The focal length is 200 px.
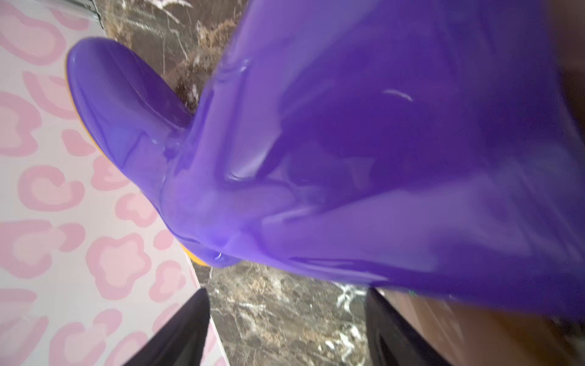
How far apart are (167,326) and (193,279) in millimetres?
383

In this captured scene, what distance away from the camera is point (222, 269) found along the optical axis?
0.290 meters

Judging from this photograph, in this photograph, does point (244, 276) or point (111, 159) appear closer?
point (111, 159)

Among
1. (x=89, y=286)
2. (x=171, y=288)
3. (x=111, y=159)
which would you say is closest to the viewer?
(x=111, y=159)

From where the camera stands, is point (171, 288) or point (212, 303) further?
point (171, 288)

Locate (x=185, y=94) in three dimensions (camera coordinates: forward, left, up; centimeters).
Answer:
(24.0, 11.7, 9.7)

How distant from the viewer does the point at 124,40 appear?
264mm

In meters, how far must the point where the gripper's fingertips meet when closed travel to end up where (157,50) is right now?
0.290

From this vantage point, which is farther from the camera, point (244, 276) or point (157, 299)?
point (157, 299)

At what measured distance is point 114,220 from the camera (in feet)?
1.028

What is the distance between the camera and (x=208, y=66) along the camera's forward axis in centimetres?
21.7

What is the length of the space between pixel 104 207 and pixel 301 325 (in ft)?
1.061

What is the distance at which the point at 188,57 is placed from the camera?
225mm

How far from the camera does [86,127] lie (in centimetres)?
17.5

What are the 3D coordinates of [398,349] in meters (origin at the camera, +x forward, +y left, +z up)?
(0.066, -0.037, -0.051)

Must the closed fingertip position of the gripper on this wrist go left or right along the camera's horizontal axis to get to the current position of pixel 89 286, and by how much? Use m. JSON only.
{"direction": "left", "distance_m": 0.267}

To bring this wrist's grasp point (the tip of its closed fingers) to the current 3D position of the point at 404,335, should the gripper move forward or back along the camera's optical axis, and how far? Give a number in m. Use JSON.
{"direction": "back", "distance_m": 0.030}

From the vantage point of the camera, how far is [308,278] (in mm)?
228

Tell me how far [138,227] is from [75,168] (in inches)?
4.57

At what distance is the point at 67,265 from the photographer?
0.864 ft

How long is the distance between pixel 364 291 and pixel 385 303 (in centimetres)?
13.9

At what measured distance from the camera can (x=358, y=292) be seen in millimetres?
205

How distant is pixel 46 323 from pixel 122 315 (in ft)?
0.259

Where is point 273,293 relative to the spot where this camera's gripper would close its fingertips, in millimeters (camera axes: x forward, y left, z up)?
(162, 16, -80)

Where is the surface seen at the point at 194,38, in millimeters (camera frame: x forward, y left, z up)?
(216, 96, 142)

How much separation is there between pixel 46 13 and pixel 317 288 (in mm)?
500

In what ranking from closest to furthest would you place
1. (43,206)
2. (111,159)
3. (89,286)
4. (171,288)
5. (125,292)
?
(111,159) → (43,206) → (89,286) → (125,292) → (171,288)
